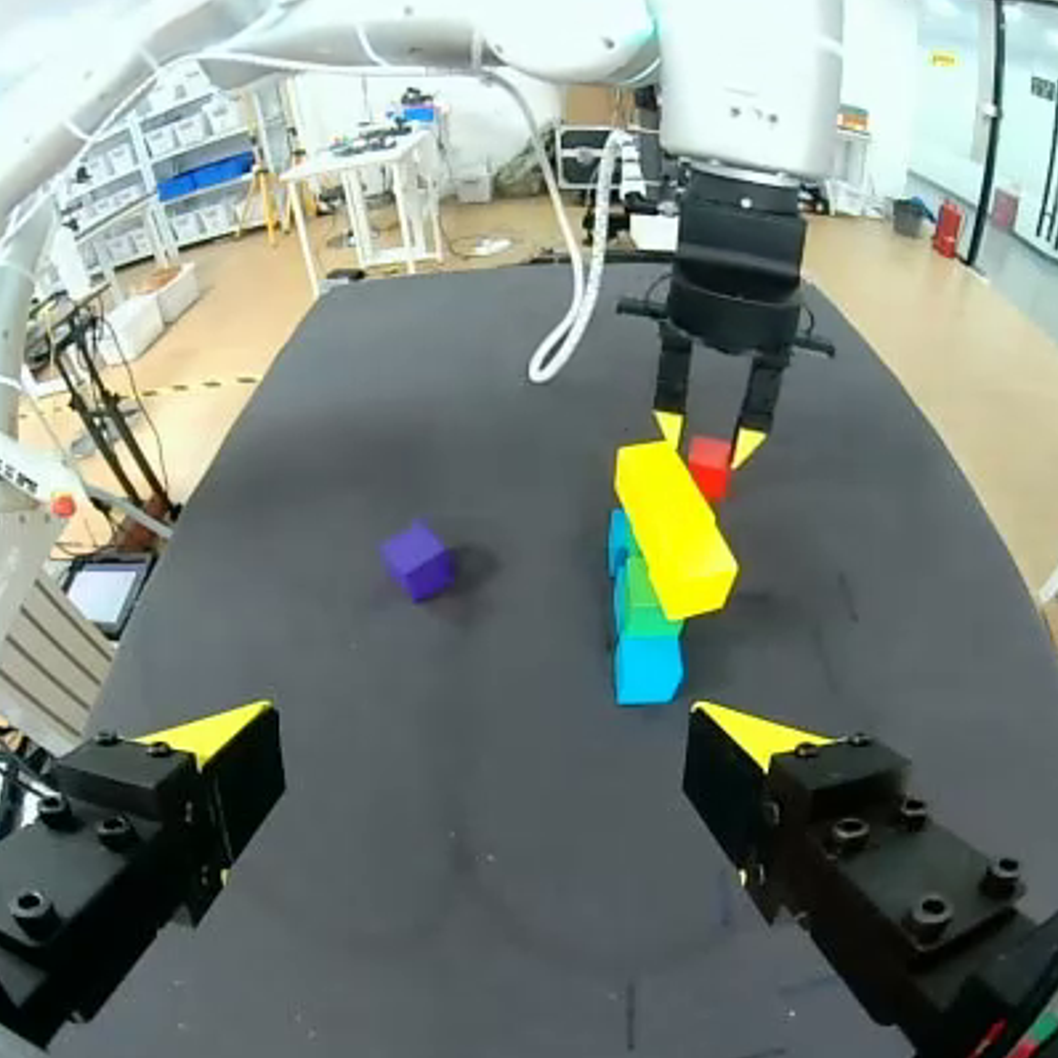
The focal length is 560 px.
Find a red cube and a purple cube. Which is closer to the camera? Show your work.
Red cube: pixel (708, 455), depth ≈ 37.6 cm
Purple cube: pixel (418, 559), depth ≈ 33.0 cm
Depths: 33.0 < 37.6
Closer: purple cube
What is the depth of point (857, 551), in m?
0.34
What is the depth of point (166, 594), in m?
0.36
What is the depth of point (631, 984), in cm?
18.1
